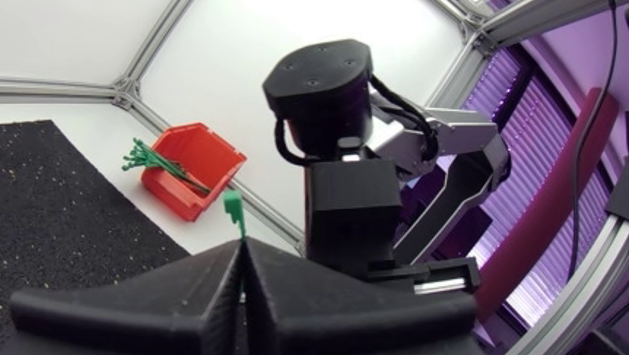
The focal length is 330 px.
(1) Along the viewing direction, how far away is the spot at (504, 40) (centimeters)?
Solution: 67.9
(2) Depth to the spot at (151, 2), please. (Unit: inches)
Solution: 26.9
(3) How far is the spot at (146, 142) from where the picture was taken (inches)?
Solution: 29.1
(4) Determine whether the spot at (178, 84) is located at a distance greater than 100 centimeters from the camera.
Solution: no
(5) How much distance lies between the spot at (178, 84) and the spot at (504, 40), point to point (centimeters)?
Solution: 87.7
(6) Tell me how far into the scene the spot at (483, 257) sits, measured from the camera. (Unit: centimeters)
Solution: 266.6
